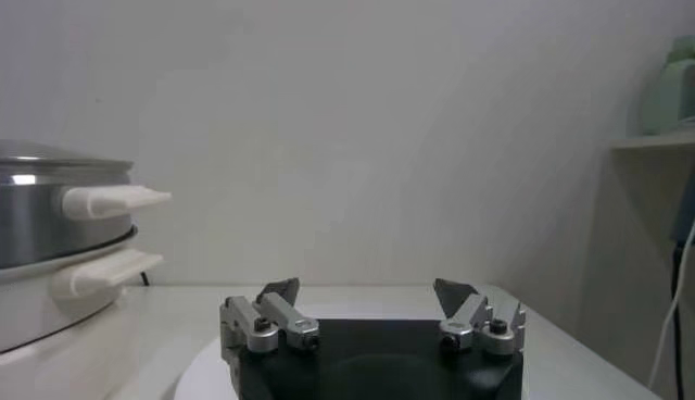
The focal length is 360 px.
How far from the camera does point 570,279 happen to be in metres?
0.690

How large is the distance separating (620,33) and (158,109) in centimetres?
83.3

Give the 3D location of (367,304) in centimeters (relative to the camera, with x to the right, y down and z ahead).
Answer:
(2.6, 16.5, 56.8)

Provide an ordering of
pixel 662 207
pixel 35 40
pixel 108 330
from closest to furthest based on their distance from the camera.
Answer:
1. pixel 108 330
2. pixel 35 40
3. pixel 662 207

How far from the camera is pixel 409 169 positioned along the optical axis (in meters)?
0.644

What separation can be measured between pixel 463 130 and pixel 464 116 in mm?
25

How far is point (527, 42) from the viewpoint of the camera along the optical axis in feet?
2.059

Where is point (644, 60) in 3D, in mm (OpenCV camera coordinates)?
(534, -257, 643)

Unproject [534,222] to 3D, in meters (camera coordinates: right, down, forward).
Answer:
(0.347, 0.039, 0.671)

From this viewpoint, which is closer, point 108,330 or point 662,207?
point 108,330

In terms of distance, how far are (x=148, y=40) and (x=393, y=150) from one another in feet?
1.515

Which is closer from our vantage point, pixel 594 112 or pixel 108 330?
pixel 108 330

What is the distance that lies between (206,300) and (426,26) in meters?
0.591

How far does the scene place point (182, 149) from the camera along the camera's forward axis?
2.041 ft

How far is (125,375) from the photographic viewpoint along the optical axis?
35.9 centimetres

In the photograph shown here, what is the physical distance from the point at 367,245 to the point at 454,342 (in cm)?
51.3

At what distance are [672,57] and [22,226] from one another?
93.0 centimetres

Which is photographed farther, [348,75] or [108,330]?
[348,75]

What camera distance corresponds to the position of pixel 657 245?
0.691 metres

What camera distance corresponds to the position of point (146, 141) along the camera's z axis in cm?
61.7

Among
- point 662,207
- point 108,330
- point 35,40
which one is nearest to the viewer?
point 108,330

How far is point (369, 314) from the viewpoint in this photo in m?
0.527

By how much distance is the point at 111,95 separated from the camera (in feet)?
1.988
